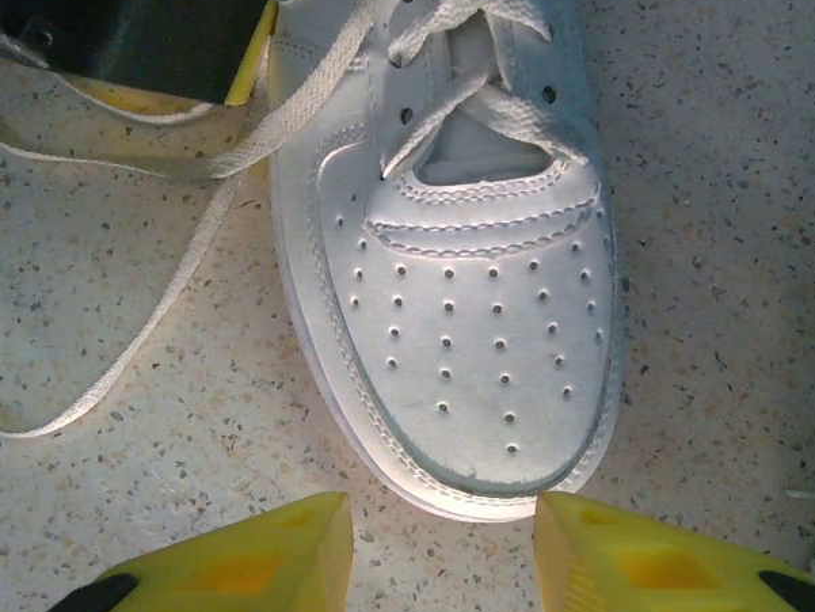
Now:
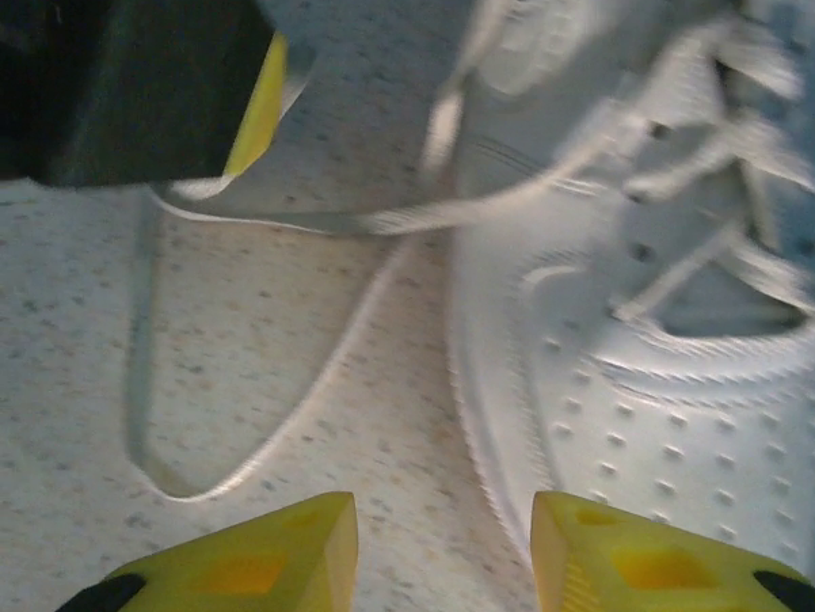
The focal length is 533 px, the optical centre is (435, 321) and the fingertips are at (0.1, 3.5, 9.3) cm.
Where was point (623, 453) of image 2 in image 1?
[405, 314]
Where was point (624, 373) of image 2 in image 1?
[394, 231]
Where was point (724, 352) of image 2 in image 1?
[478, 196]
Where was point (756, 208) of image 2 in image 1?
[496, 55]
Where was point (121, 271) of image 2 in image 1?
out of view
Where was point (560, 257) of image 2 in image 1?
[344, 135]
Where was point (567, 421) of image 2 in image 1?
[356, 291]
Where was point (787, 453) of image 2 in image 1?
[556, 297]
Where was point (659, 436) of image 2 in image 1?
[434, 290]
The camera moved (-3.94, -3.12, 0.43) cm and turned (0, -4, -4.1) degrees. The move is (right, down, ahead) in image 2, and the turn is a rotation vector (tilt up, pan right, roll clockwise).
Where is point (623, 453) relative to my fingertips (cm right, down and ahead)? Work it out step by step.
Match in image 1: (405, 314)
Lens distortion: small
Without the rotation = (405, 314) rotated by (0, 4, 4.1) degrees = (443, 313)
Shift in x = 443 - 623 = -180 px
Pixels from centre = 443 - 435 = 8 px
Depth = (focal length × move right - pixels from centre × move ahead) / shift = (533 × (-3.94) - 8 × 0.43) / (-180) = (-2100.02 - 3.44) / (-180) = -2103.46 / (-180) = 11.7 cm
Right of the camera = (x - centre x) × depth / focal length = (623 - 435) × 11.7 / 533 = 4.1 cm
Down from the camera = (y - centre y) × depth / focal length = (453 - 321) × 11.7 / 533 = 2.9 cm
From the fingertips = (right, down, depth) - fingertips = (4.1, 2.9, 11.7) - (0.1, 3.5, 9.3) = (4.0, -0.6, 2.4) cm
Between the fingers? no
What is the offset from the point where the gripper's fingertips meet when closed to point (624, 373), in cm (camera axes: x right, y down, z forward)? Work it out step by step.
Match in image 1: (394, 231)
Lens distortion: small
Without the rotation = (394, 231) rotated by (0, 4, 4.1) degrees = (438, 230)
Shift in x = 438 - 624 = -186 px
Pixels from centre = 438 - 435 = 3 px
Depth = (focal length × move right - pixels from centre × move ahead) / shift = (533 × (-3.94) - 3 × 0.43) / (-186) = (-2100.02 - 1.29) / (-186) = -2101.31 / (-186) = 11.3 cm
Right of the camera = (x - centre x) × depth / focal length = (624 - 435) × 11.3 / 533 = 4.0 cm
Down from the camera = (y - centre y) × depth / focal length = (373 - 321) × 11.3 / 533 = 1.1 cm
From the fingertips = (right, down, depth) - fingertips = (4.0, 1.1, 11.3) - (0.1, 3.5, 9.3) = (3.9, -2.4, 2.0) cm
Between the fingers? no
